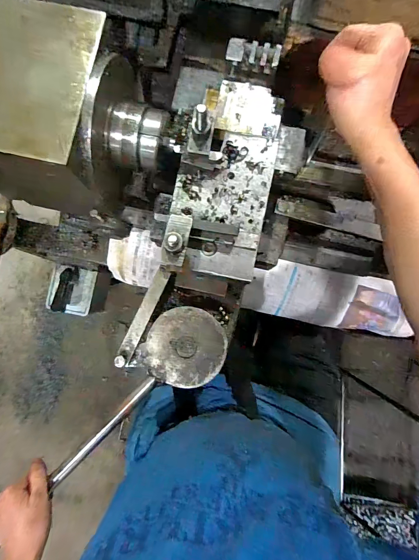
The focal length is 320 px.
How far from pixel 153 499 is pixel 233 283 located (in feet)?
0.83

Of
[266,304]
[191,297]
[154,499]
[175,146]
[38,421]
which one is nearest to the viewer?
[154,499]

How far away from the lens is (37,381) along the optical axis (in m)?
1.28

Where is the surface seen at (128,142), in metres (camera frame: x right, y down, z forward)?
(-0.088, -0.149, 0.348)

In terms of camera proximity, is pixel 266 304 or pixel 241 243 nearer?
pixel 241 243

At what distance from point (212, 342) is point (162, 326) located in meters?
0.07

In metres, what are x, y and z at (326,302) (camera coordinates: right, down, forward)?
(0.197, 0.038, 0.561)

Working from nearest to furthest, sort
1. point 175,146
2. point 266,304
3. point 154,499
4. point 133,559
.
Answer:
point 133,559 → point 154,499 → point 175,146 → point 266,304

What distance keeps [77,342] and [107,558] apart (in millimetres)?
1118

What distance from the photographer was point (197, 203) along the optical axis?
0.39 metres

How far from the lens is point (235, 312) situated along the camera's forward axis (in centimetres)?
44.1

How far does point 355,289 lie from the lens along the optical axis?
0.55 meters

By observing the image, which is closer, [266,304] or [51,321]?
[266,304]

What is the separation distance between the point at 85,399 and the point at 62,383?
12.7 centimetres

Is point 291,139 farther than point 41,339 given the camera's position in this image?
No

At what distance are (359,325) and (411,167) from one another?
0.33 m

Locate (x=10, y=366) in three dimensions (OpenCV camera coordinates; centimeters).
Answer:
(-81.4, 35.3, 128.1)

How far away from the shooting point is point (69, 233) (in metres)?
0.59

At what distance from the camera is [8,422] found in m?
1.23

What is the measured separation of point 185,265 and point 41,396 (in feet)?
3.83

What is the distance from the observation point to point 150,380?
0.41 metres

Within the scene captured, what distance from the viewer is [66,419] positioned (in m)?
1.23

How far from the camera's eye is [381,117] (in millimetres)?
315
